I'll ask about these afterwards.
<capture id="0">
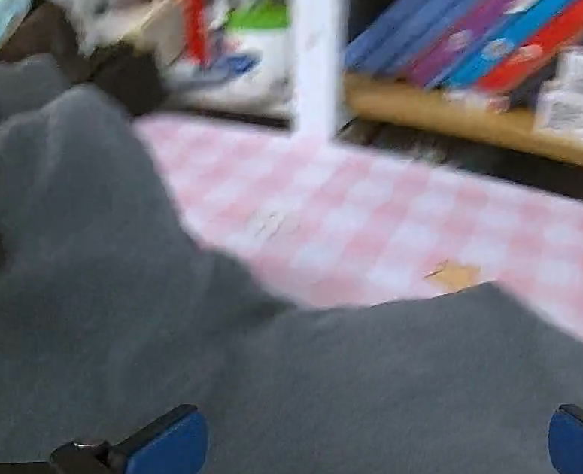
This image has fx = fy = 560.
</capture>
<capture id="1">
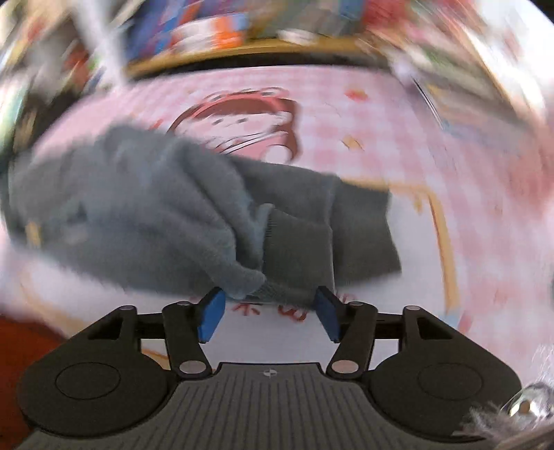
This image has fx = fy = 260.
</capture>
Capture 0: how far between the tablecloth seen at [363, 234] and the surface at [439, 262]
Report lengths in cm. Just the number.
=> 5.9
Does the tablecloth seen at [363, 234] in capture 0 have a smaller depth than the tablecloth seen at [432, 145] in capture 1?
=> Nope.
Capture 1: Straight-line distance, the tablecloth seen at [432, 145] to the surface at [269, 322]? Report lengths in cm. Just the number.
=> 28.1
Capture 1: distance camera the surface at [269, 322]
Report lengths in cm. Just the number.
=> 17.3
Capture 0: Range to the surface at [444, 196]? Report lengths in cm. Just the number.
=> 43.6
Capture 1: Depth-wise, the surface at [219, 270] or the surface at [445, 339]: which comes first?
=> surface at [445, 339]
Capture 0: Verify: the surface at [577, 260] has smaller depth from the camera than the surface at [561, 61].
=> Yep.
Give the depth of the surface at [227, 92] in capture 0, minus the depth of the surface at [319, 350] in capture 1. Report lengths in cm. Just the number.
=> 47.1
